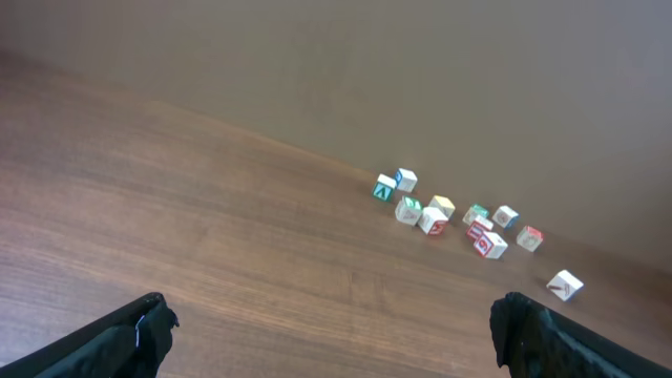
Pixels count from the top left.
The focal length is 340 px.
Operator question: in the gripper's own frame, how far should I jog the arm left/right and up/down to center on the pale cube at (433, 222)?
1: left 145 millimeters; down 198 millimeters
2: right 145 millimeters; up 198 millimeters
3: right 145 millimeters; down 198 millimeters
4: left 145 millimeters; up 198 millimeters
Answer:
3
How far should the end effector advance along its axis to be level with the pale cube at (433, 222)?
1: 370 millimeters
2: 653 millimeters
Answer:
1
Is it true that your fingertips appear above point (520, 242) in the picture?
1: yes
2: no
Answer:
2
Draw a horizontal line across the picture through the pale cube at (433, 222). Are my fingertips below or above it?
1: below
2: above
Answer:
1
